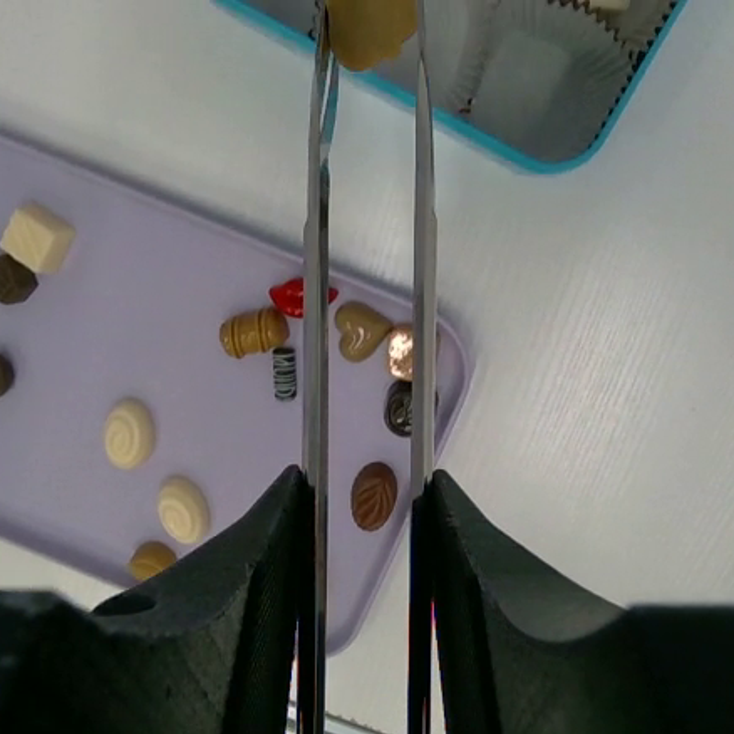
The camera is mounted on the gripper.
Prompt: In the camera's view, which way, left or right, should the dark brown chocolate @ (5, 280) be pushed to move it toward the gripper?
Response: Right

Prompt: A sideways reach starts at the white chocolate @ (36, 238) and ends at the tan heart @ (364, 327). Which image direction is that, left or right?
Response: Right

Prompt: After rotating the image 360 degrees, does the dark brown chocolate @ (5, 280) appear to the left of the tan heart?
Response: Yes

